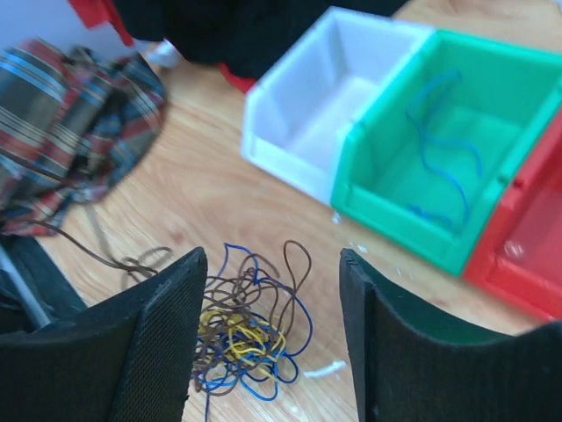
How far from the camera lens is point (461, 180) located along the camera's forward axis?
1.106 ft

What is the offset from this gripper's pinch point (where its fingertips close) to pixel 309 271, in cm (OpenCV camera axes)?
(2.9, 3.6, 19.4)

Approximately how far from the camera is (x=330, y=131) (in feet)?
1.372

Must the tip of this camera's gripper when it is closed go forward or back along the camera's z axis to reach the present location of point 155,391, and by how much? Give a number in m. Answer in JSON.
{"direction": "back", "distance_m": 0.058}

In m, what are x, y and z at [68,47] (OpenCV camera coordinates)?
(-0.333, -0.256, 0.594)

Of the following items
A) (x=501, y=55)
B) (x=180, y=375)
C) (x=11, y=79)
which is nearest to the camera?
(x=180, y=375)

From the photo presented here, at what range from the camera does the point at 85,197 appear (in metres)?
0.474

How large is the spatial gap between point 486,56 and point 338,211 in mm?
180

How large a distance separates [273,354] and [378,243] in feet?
0.432

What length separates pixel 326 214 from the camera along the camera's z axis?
0.367m

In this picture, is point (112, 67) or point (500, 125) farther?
point (112, 67)

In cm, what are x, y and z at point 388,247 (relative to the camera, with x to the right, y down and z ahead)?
(9.5, 3.2, 33.1)

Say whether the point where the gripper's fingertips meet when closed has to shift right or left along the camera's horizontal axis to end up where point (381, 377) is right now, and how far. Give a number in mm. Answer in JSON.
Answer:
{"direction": "right", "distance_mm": 25}

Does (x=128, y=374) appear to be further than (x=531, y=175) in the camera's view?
No

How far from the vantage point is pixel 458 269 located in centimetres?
26.8

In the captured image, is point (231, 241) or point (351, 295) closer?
point (351, 295)

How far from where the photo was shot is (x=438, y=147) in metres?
0.362

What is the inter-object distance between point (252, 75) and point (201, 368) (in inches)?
13.64

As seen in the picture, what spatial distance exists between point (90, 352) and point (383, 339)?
5.7cm

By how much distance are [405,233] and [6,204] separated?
48.2cm

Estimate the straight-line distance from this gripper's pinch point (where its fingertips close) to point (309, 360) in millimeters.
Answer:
187

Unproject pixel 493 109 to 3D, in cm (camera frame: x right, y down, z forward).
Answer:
(20.1, -9.6, 35.0)

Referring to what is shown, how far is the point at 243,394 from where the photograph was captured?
1.009 feet

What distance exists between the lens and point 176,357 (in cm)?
10.8

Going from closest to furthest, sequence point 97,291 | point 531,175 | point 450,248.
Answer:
point 531,175 < point 450,248 < point 97,291

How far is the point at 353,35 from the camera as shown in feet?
1.303

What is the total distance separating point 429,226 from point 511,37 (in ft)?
0.910
